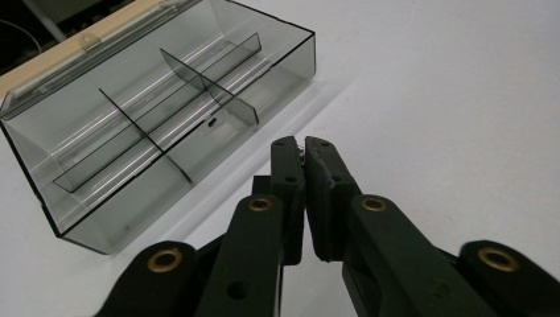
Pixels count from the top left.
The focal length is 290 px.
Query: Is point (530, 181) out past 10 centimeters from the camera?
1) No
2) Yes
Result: 2) Yes
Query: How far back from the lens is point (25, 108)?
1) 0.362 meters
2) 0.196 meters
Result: 2) 0.196 meters
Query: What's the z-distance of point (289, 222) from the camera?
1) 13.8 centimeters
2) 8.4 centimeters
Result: 2) 8.4 centimeters
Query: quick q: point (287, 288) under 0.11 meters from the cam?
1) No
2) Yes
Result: 1) No
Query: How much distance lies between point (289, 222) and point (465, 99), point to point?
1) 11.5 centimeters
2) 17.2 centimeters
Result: 2) 17.2 centimeters
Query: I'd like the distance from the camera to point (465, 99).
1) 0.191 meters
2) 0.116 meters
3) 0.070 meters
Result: 1) 0.191 meters
